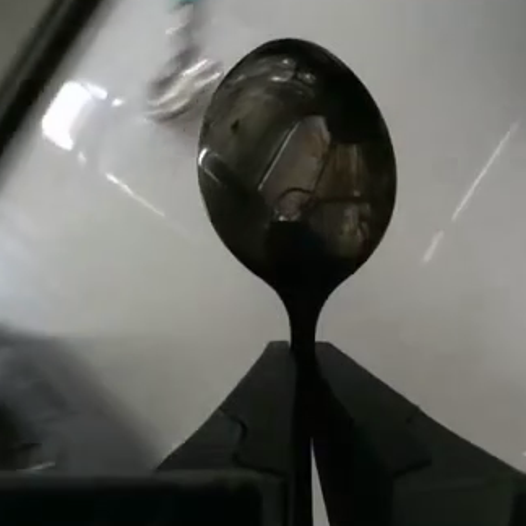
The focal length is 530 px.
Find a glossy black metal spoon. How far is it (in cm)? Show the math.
Pixel: (297, 158)
Edges: (220, 236), (383, 120)
Size in pixels = sqrt((383 - 220)**2 + (236 - 120)**2) = 200 px
Actual size ~ 3.6 cm
Distance from the camera = focal length * actual size / size in pixels = 530 * 3.6 / 200 = 9.5 cm
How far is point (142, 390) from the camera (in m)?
0.290
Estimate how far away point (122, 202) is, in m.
0.317
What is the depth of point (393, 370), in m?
0.248
